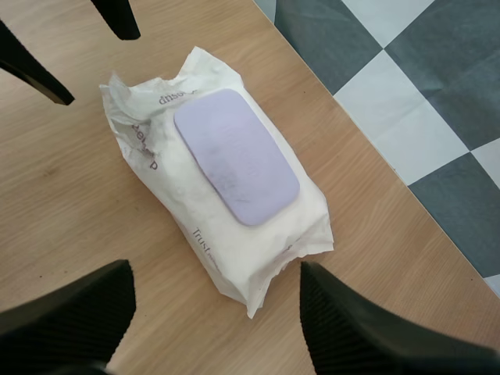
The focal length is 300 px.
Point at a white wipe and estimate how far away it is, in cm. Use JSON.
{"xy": [242, 257], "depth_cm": 22.4}
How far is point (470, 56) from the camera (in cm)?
30.3
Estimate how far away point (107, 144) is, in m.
0.28
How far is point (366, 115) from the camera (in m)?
0.39
